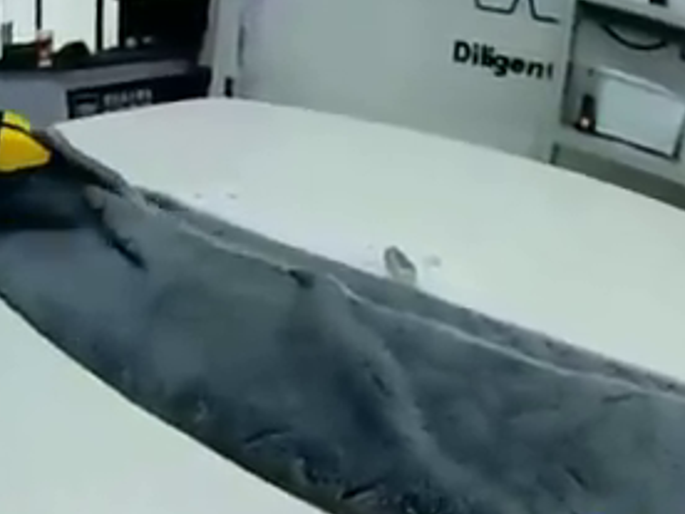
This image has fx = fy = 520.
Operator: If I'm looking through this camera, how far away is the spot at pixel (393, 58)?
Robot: Roughly 2568 mm.
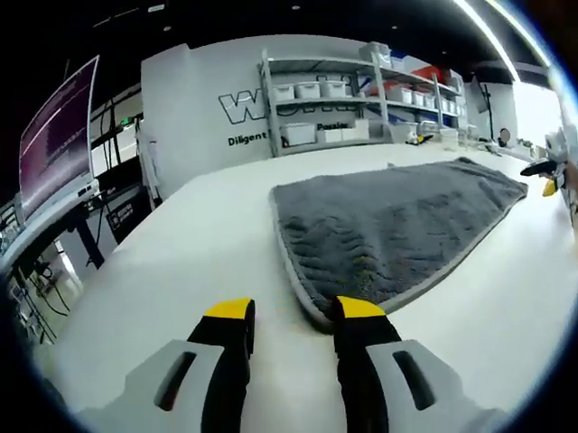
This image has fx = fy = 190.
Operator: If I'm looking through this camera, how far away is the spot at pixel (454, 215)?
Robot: Roughly 190 mm.
